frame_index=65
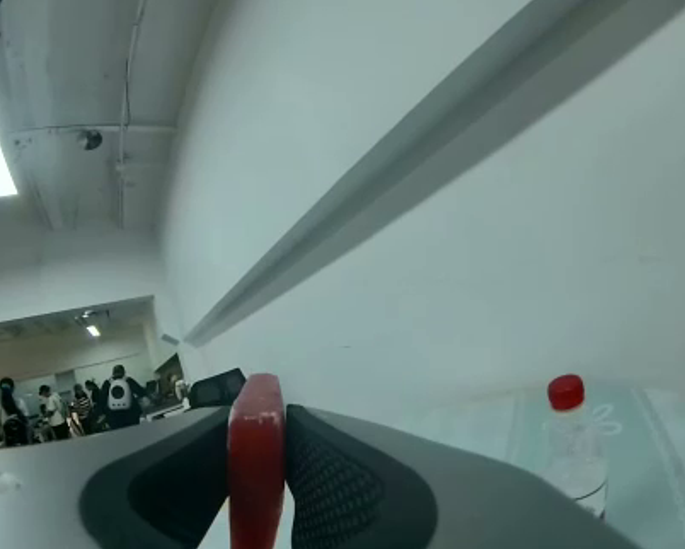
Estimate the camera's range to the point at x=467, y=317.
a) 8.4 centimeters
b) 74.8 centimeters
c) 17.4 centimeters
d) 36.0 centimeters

b

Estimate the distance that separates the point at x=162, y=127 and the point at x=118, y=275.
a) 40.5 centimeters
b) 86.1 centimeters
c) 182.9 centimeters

c

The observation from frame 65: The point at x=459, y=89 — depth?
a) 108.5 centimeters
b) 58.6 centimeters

b

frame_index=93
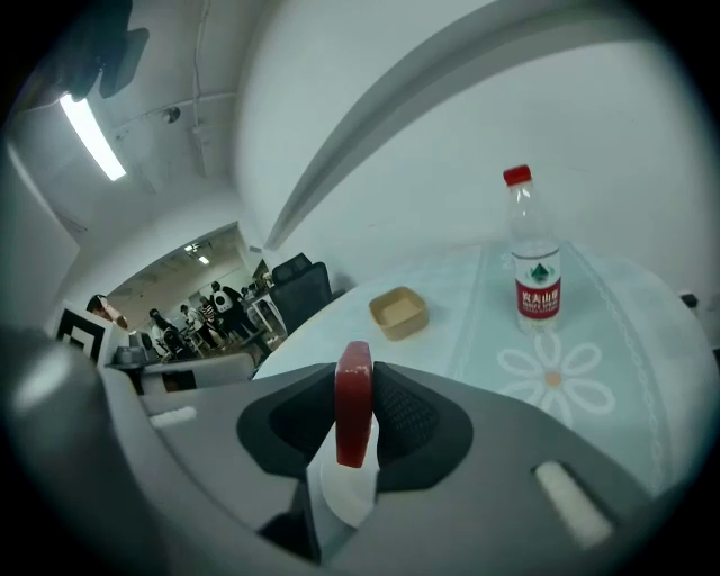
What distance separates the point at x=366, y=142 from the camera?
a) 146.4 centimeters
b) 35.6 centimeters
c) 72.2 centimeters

c

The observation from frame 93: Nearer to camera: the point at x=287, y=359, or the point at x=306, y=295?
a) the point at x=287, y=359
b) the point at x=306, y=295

a

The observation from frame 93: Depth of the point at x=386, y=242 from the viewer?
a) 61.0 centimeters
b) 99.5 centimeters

b

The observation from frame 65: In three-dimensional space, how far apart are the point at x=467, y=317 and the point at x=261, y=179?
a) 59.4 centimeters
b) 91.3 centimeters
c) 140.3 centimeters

b

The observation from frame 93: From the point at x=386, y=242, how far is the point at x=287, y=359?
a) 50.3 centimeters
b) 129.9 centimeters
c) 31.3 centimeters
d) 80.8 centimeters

d

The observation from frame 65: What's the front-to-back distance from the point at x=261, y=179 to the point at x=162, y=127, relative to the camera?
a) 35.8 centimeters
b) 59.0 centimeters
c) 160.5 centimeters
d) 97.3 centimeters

b

